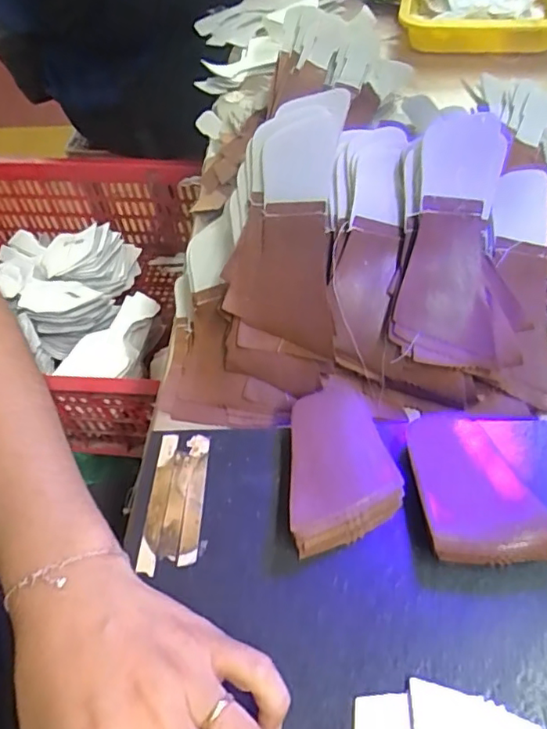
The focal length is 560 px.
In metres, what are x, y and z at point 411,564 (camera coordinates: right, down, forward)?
(0.072, 0.104, 0.299)

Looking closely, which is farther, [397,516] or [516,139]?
[516,139]

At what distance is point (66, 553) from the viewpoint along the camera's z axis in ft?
0.90

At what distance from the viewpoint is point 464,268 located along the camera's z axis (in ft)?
1.12

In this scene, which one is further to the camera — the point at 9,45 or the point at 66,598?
the point at 9,45

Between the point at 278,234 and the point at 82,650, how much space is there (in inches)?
9.70

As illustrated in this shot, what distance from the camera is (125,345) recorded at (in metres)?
0.80

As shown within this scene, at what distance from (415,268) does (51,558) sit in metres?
0.25

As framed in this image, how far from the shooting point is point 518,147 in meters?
0.44

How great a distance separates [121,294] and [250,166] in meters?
0.58

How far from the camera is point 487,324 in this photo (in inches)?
13.46

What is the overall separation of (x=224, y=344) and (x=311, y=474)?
0.12 meters

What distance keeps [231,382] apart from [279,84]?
29.8cm

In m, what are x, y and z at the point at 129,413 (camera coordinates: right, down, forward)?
(-0.178, 0.059, 0.707)

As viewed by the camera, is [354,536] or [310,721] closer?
[310,721]

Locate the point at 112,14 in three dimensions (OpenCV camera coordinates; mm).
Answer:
(-228, -494, 766)

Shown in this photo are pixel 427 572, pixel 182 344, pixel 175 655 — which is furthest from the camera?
pixel 182 344

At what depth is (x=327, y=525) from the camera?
0.30m

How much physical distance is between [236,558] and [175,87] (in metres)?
0.76

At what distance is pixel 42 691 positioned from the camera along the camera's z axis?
0.797ft

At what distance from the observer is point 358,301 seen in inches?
13.99

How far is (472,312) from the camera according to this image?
0.34 m

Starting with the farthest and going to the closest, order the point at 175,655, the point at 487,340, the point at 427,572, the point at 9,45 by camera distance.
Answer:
the point at 9,45 → the point at 487,340 → the point at 427,572 → the point at 175,655
